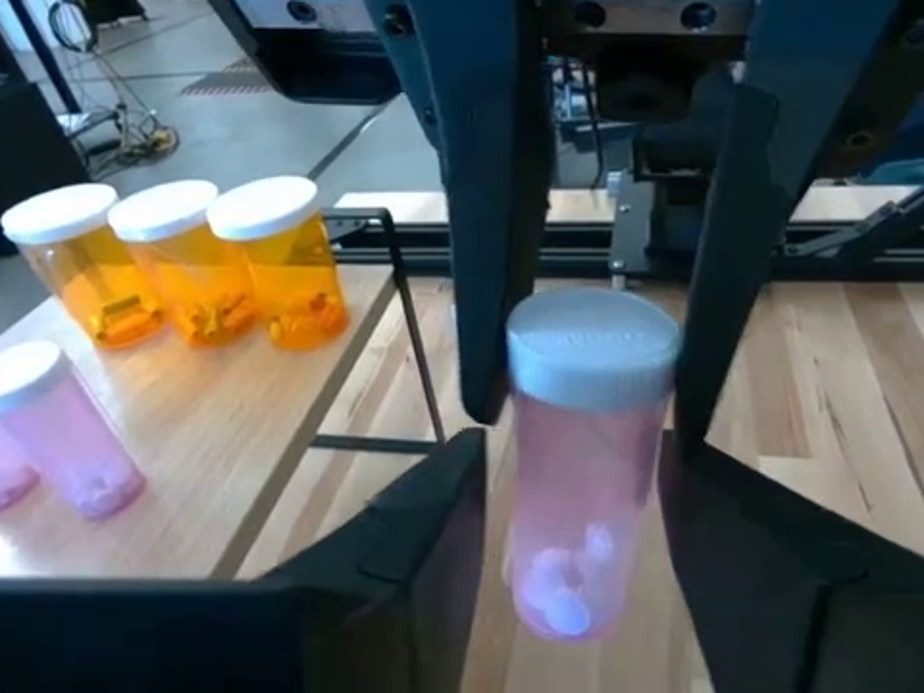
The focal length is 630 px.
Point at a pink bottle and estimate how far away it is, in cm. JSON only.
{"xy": [593, 339], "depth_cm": 9.9}
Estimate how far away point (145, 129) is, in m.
3.620
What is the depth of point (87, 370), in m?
0.286
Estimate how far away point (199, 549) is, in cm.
20.5
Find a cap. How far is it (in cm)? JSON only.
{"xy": [162, 210], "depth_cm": 26.2}
